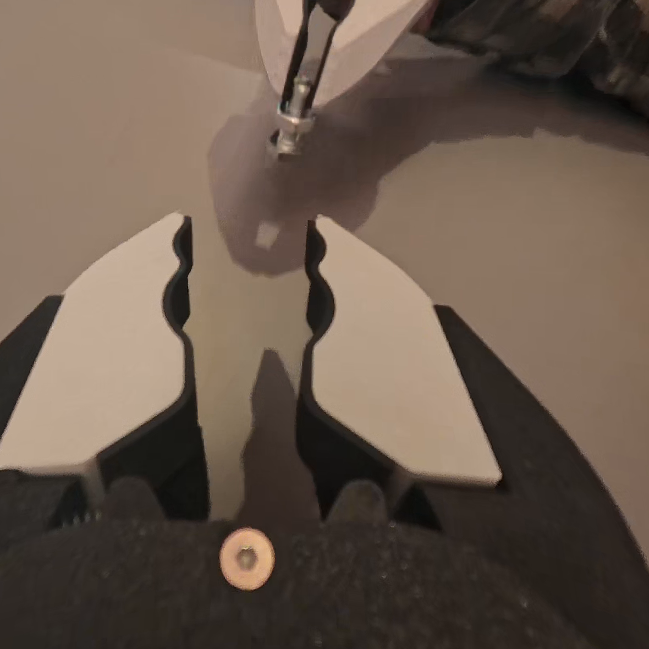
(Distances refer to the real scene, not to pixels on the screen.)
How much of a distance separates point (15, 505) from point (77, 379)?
2.1cm

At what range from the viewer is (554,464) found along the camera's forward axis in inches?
2.94

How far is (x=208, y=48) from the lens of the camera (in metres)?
0.254

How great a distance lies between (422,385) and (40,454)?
0.199ft

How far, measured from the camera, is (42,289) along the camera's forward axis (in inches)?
6.73

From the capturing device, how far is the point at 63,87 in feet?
0.687

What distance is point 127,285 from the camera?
90 mm

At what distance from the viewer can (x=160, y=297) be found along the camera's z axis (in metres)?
0.088

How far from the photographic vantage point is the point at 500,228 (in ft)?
0.878

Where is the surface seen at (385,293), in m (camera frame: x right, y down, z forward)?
(0.012, -0.008, 0.100)

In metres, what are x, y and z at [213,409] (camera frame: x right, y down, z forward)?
(-0.046, 0.032, 0.179)

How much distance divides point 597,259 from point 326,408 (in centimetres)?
26.2

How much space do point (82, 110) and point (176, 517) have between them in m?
0.204

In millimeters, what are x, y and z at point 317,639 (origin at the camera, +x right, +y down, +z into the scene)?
(-2, 30, 50)

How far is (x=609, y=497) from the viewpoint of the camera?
0.237 ft

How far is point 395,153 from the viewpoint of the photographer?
0.267 metres

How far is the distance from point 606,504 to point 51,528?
0.073 m

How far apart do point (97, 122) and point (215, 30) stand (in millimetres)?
116
